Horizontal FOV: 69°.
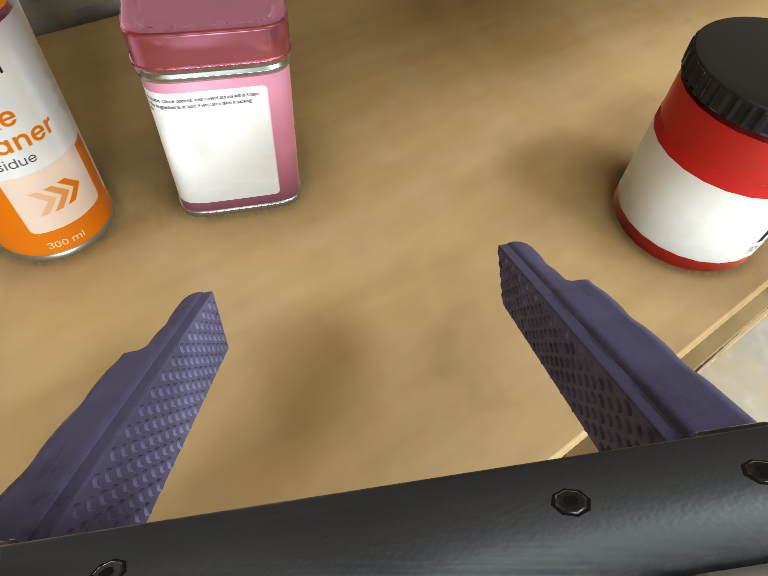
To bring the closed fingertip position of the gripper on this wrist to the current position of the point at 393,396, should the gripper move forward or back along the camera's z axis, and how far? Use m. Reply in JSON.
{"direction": "forward", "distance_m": 0.069}

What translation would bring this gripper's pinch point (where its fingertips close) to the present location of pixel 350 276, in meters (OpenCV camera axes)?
(-0.010, -0.010, 0.111)

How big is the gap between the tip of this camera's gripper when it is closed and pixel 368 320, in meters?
0.095

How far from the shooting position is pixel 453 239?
0.341 m

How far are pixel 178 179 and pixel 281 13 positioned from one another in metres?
0.111

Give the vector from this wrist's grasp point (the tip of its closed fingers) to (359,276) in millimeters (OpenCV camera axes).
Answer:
(-5, -10, 112)

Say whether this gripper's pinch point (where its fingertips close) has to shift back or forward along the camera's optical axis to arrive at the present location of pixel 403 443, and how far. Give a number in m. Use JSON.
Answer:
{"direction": "forward", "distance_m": 0.055}

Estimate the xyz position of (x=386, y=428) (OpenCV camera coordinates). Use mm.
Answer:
(1, 67, 267)

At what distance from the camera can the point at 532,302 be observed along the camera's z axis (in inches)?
6.55

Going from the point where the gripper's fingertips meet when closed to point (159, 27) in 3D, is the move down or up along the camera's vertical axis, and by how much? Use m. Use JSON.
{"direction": "up", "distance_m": 0.121}

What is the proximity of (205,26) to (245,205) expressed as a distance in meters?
0.112

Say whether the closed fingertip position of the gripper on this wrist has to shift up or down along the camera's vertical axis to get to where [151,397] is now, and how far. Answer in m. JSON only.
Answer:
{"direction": "down", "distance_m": 0.024}

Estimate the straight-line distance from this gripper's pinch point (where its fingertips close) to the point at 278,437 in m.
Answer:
0.094

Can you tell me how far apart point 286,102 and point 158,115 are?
6.5 cm

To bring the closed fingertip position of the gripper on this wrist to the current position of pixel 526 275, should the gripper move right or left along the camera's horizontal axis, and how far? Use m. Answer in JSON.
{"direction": "right", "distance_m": 0.053}

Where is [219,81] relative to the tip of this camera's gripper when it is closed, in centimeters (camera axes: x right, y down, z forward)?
(-7.1, -10.4, 6.4)

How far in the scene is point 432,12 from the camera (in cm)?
50.0

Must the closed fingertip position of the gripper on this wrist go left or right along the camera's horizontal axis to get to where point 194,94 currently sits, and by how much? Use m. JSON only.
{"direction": "left", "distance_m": 0.084}

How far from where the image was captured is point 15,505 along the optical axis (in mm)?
103

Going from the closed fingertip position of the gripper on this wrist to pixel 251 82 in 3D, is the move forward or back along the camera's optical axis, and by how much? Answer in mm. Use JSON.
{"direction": "forward", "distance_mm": 69}
